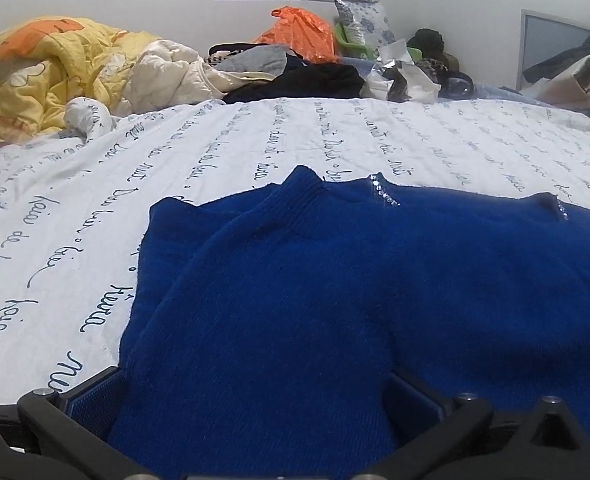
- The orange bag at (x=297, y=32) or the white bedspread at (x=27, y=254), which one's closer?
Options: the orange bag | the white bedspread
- the white bedspread
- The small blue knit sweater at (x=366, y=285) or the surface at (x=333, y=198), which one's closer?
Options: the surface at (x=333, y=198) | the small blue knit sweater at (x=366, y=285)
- the small blue knit sweater at (x=366, y=285)
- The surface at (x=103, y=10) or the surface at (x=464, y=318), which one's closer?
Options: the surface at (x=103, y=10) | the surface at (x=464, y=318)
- the surface at (x=464, y=318)
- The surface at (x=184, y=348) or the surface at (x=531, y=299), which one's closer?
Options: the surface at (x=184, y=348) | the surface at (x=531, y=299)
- the surface at (x=184, y=348)
